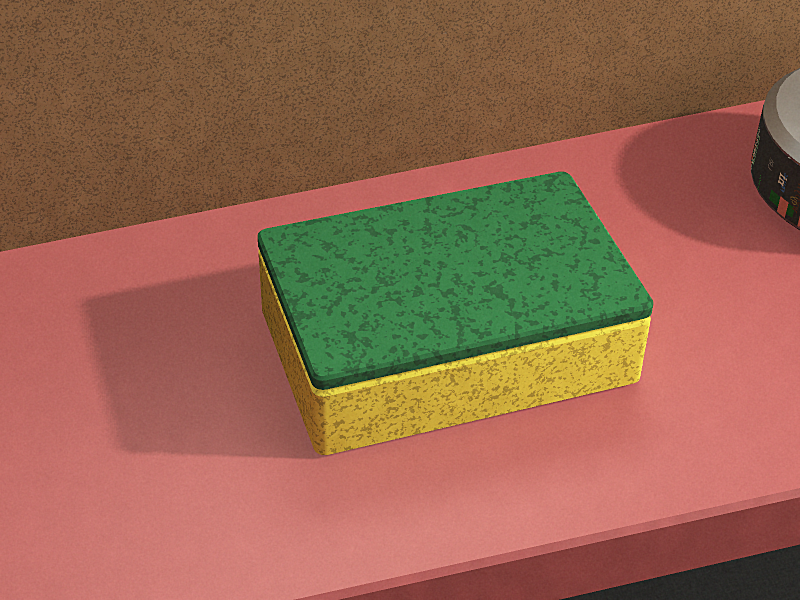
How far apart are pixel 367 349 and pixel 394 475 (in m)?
0.043

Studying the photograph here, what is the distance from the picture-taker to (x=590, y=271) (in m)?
0.485

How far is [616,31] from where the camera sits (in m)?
0.570

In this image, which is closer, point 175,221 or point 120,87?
point 120,87

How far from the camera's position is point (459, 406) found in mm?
476

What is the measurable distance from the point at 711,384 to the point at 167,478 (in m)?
0.183

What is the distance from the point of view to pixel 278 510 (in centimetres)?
45.7

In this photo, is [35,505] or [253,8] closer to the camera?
[35,505]

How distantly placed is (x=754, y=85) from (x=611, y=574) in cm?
24.2

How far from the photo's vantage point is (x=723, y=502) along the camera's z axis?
18.22 inches

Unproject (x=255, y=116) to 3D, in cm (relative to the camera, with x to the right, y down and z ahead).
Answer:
(-5.3, -6.7, 54.0)

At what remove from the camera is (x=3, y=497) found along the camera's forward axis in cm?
45.9

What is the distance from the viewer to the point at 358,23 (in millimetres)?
528

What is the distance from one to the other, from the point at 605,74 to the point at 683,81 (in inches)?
1.47

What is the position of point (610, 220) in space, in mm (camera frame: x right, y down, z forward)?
(80, -30, 562)

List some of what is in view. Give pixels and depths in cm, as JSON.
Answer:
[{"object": "sponge", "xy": [449, 310], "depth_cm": 47.0}]

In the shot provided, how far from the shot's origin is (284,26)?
0.519 metres

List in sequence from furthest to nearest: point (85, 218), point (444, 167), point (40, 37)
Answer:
point (444, 167), point (85, 218), point (40, 37)
